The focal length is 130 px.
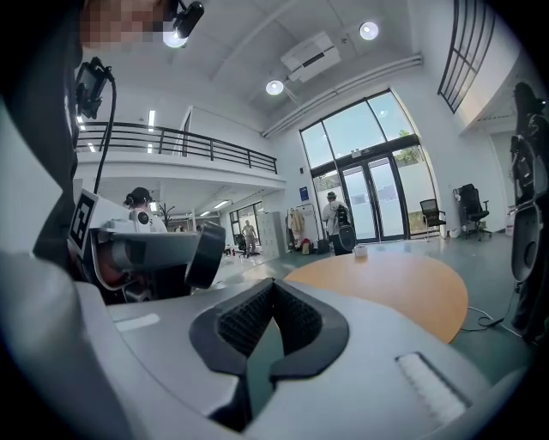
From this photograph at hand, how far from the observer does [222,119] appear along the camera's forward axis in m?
3.88

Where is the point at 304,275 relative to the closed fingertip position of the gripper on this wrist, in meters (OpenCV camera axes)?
(0.234, 0.380, 0.774)

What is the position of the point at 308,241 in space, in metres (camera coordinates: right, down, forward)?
(1.186, 0.861, 4.308)

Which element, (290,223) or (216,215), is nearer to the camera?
(290,223)

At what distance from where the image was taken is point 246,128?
15.200ft

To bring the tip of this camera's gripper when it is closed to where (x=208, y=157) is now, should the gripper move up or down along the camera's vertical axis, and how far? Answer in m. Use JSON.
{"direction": "up", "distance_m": 1.713}

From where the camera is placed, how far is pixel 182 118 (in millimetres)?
3908

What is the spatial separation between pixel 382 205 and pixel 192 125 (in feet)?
20.45

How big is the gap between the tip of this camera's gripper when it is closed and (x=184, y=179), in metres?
3.33

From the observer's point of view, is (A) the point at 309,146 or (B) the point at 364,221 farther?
(A) the point at 309,146

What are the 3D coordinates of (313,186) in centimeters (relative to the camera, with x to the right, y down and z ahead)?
(144.9, -108.5, 454.3)

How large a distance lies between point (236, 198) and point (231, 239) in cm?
236.3

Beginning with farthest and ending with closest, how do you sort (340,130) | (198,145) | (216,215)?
(216,215) > (340,130) > (198,145)

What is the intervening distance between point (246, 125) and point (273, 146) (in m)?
1.47

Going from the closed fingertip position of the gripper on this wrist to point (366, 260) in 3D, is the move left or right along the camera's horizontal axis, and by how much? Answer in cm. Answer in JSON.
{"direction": "right", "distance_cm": 71.8}

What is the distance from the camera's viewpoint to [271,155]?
5.36 metres

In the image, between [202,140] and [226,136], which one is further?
[226,136]

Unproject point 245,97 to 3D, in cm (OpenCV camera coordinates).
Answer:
(-114.6, -485.8, 417.9)

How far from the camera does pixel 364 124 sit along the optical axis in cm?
323.9

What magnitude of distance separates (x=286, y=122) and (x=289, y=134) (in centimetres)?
56.9

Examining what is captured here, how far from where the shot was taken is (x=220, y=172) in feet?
10.50

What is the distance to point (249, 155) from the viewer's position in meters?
4.36

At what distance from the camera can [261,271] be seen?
335.3cm

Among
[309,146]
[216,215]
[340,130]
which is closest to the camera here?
[340,130]

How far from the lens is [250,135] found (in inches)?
184.72

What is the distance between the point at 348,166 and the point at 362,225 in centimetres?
198.9

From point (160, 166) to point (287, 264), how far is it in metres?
3.99
